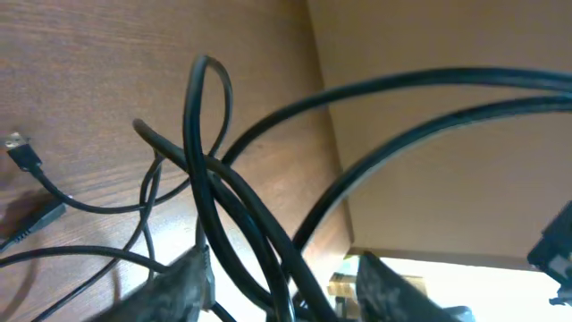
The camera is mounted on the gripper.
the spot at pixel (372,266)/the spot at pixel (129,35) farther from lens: The spot at pixel (129,35).
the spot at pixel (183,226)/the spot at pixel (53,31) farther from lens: The spot at pixel (183,226).
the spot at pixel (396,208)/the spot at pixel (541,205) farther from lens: The spot at pixel (396,208).
